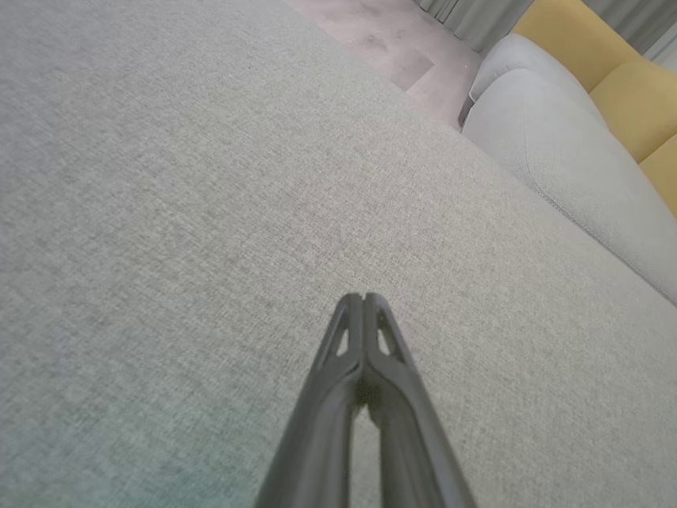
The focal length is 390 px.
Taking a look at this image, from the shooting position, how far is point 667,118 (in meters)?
1.416

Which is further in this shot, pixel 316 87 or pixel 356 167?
pixel 316 87

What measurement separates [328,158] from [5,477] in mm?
180

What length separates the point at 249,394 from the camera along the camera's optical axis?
122 mm

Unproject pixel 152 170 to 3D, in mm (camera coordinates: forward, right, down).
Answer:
(157, -72, -33)

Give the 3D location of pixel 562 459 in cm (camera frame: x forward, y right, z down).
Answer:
(15.8, 9.8, 9.0)

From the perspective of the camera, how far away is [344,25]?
173.9 centimetres

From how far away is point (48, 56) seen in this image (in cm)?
17.2

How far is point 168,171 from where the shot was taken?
0.524 ft

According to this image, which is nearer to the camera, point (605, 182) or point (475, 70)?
point (605, 182)

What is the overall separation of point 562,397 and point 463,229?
10.7cm

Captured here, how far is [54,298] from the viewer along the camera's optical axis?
0.115 metres

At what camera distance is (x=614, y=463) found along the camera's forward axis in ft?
0.555

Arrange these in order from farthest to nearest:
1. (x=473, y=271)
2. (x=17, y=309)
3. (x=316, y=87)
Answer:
1. (x=316, y=87)
2. (x=473, y=271)
3. (x=17, y=309)

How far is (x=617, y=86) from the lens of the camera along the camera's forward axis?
2021 mm

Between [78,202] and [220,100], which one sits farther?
[220,100]

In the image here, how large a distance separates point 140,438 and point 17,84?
0.145 m

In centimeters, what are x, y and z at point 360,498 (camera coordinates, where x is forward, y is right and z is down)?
(11.6, 0.7, 7.6)

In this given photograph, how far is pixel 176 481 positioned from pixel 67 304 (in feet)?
0.197

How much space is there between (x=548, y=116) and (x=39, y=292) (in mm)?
995

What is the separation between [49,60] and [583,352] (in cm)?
30.3

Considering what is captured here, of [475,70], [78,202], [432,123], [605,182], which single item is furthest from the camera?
[475,70]

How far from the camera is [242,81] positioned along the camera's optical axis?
0.227 m
